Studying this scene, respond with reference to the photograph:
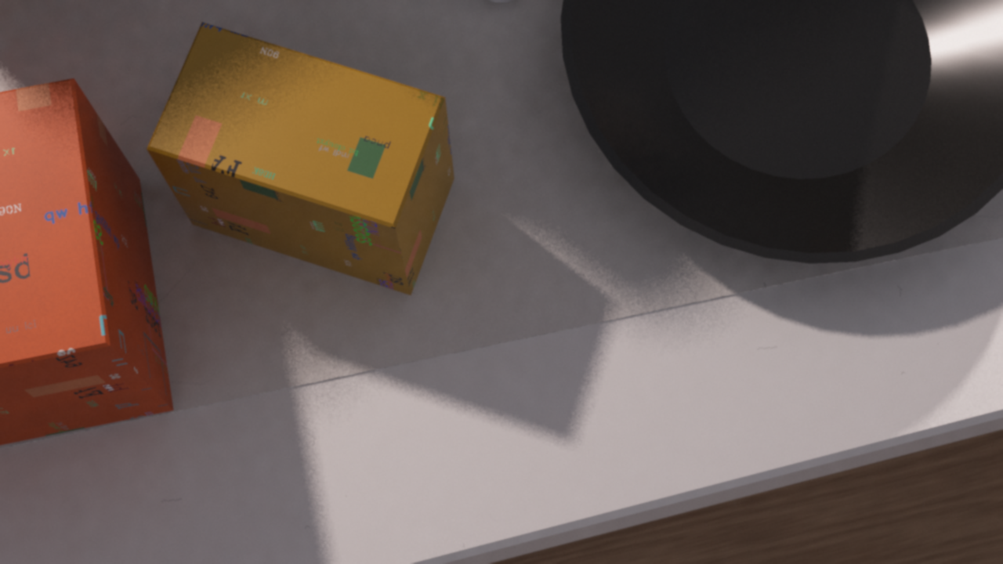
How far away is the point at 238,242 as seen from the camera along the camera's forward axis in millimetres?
448

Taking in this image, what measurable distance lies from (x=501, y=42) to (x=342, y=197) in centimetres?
10.0

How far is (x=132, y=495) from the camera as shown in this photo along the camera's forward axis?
427 millimetres

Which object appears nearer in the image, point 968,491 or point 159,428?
point 159,428

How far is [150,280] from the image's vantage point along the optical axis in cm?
43.6

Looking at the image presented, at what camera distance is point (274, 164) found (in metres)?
0.391

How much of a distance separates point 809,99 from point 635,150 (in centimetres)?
5.8

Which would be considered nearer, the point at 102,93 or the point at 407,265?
the point at 407,265

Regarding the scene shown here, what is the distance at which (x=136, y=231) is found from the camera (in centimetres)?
43.1

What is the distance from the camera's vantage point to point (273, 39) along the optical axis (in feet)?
1.530

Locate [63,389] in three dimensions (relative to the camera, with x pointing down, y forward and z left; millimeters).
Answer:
(27, 392, 110)

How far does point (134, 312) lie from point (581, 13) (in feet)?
0.496

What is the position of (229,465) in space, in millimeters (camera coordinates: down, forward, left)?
(51, 429, 75)

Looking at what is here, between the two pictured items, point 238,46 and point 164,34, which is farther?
point 164,34

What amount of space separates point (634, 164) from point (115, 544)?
6.92 inches

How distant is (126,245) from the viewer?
411mm

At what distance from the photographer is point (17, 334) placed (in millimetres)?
366
